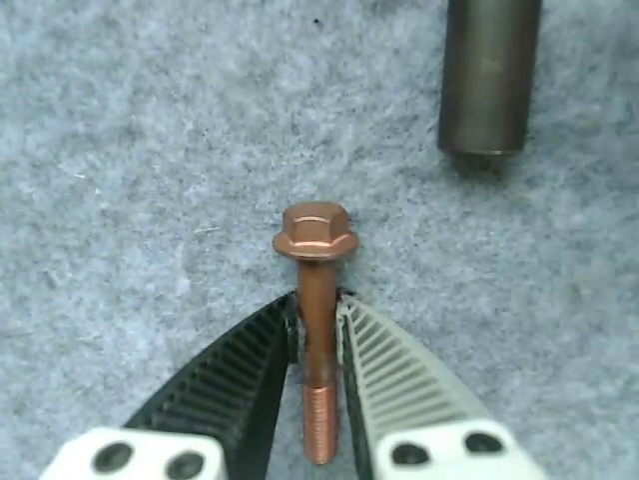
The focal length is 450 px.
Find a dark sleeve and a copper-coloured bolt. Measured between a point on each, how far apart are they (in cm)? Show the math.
Dark sleeve: at (489, 75), depth ≈ 8.4 cm
Copper-coloured bolt: at (316, 240), depth ≈ 10.0 cm
Offset across the image ≈ 4.4 cm
Depth offset = 10.0 - 8.4 = 1.6 cm
Distance = √(offset across the image² + depth offset²) = √(4.4² + 1.6²) = 4.7 cm
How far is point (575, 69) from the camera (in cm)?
9.3
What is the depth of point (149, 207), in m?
0.114
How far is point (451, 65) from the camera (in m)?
0.089
